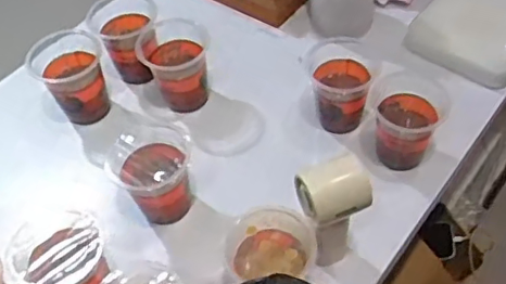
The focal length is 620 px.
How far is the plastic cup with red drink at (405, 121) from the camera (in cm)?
74.0
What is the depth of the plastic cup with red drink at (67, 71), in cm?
79.1
